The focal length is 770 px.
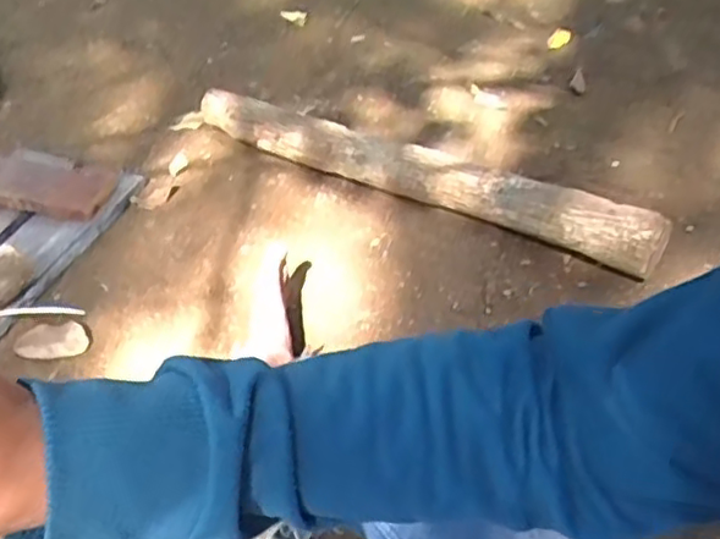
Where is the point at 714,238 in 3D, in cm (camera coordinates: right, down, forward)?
(54.2, -4.7, 117.3)

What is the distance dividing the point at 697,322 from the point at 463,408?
0.336 feet

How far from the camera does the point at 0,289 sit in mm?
1180

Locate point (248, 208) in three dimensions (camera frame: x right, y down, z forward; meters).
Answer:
(-0.198, -0.109, 1.364)

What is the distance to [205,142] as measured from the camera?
152.0 centimetres

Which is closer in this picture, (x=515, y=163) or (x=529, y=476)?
(x=529, y=476)

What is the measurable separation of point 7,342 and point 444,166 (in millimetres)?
738

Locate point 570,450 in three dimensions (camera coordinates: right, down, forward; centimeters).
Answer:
(8.9, 7.7, 32.5)

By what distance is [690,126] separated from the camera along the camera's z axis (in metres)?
1.373

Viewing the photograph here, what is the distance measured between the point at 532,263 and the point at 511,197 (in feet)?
0.350

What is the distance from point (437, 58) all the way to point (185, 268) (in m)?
0.781

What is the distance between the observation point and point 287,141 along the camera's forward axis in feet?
4.490

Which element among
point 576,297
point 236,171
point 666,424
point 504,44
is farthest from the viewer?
point 504,44

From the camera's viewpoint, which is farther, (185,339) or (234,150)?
(234,150)

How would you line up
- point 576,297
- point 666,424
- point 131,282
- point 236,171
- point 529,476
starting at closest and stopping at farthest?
point 666,424, point 529,476, point 576,297, point 131,282, point 236,171

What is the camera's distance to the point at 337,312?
1.095 metres

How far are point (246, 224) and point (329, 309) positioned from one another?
1.025 ft

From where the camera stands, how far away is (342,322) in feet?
3.522

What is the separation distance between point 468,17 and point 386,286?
0.954 m

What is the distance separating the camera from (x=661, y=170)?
1277mm

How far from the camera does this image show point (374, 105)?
153.0 cm

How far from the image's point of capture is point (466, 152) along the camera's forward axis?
135.2cm

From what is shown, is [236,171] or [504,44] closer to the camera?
[236,171]
